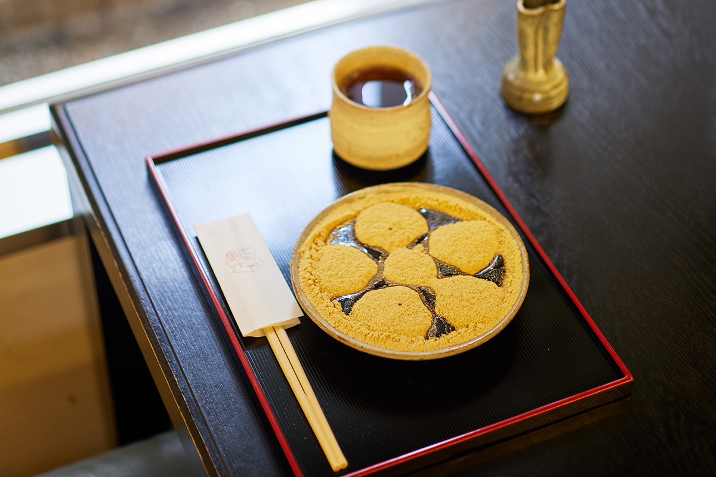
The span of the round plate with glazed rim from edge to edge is 16.3 centimeters.
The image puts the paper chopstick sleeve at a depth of 74.4 centimeters.
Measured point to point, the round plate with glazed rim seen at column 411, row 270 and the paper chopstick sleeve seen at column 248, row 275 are 11.8 centimeters apart.
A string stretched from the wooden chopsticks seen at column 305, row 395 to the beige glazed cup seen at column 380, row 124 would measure 21.4 centimeters.
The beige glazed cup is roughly 7.5 centimeters across.
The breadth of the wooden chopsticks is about 1.1 centimeters.
